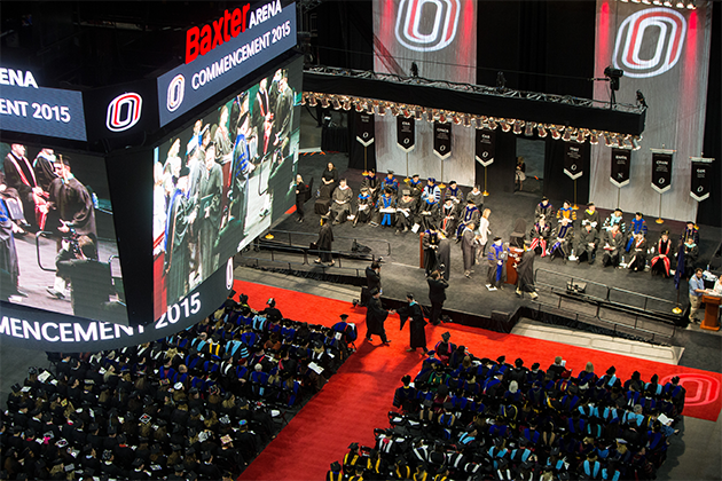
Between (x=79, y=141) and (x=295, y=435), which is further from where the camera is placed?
(x=295, y=435)

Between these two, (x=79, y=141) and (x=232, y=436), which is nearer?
(x=79, y=141)

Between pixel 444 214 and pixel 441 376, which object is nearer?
pixel 441 376

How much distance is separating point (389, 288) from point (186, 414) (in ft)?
26.7

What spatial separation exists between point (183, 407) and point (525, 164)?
59.4ft

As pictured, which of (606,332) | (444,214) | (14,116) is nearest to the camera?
(14,116)

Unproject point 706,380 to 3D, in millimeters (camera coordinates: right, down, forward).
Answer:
(8199, 3331, 23406)

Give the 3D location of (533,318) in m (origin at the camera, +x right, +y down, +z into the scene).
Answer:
(4.61, 2.10, 26.36)

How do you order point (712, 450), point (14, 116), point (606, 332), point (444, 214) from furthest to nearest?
point (444, 214) → point (606, 332) → point (712, 450) → point (14, 116)

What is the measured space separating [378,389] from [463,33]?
13868 millimetres

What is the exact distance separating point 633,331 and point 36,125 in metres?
15.7

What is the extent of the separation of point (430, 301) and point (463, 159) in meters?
8.73

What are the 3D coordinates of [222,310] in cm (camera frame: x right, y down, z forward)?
(-358, 183, 2558)

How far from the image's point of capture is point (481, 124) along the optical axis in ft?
98.5

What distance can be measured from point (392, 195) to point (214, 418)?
464 inches

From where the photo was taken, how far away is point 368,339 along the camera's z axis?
1000 inches

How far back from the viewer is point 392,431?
812 inches

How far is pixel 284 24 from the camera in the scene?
21172 millimetres

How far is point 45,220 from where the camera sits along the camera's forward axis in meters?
18.2

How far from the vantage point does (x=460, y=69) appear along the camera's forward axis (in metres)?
32.8

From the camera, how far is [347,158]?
36.6 metres

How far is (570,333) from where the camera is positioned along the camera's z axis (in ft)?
84.1

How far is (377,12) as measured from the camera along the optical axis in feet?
110
